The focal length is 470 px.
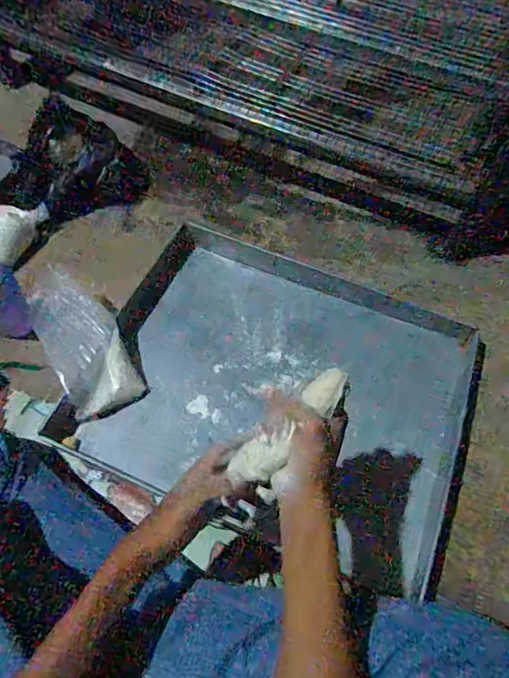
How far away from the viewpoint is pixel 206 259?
801 millimetres

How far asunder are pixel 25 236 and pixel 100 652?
0.63 m

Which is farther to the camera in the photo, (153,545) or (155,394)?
(155,394)

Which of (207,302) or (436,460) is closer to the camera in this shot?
(436,460)

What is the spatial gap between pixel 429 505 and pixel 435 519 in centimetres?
2.4

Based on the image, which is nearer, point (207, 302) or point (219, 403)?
point (219, 403)

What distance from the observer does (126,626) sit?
18.26 inches

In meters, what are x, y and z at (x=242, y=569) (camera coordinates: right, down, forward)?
(-0.013, 0.252, 0.515)

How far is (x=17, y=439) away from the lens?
1.876ft

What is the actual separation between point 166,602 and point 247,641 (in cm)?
8.9

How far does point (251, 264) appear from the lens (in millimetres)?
805

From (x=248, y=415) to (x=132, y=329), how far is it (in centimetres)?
21.8

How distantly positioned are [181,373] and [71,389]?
0.16 metres

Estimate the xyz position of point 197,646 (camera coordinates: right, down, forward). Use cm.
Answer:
(-5.6, 30.1, 46.4)

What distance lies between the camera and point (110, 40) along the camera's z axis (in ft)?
2.33

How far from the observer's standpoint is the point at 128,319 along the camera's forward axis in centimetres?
71.1

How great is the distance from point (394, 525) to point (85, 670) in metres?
0.39

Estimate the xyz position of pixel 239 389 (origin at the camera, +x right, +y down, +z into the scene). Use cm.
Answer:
(-2.2, 7.6, 71.3)

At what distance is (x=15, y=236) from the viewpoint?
2.547 feet

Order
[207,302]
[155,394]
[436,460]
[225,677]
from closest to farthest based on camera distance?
[225,677] → [436,460] → [155,394] → [207,302]

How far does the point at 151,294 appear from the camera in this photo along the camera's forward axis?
748 millimetres

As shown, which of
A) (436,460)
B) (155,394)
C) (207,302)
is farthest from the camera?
(207,302)

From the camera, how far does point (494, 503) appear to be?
0.59 metres
